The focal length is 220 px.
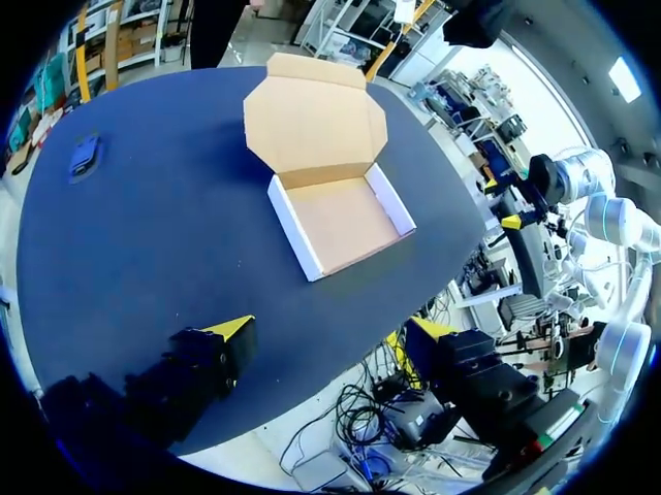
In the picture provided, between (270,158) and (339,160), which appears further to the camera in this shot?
(339,160)

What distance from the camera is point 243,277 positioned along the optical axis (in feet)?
0.784

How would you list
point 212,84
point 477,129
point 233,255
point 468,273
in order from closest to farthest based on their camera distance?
1. point 233,255
2. point 212,84
3. point 468,273
4. point 477,129

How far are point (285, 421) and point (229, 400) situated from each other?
77.1 centimetres

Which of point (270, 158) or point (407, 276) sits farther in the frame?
point (407, 276)

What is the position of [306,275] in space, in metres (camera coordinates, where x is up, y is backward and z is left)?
(-0.043, -0.275, 0.033)

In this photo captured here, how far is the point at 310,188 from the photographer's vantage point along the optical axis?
329 mm

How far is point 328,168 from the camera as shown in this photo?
31.9 centimetres

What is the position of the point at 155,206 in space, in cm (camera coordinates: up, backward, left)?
(4.6, -21.2, 23.0)

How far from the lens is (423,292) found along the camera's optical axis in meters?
0.358

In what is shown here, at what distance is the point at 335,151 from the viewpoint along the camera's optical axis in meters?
0.309

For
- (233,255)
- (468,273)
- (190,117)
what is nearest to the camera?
(233,255)

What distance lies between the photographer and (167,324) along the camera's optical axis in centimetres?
17.7

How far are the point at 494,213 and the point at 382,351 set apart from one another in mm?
1036

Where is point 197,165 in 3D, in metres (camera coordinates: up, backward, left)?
(0.112, -0.259, 0.195)

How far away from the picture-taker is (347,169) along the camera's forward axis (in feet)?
1.141

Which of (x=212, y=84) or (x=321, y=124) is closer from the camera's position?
(x=321, y=124)

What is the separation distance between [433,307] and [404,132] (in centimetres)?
127.5

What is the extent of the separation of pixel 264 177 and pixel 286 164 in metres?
0.052

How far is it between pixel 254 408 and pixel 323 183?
0.338 metres

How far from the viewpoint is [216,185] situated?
0.263 metres

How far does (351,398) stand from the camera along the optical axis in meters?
0.826

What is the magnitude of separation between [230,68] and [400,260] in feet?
1.960
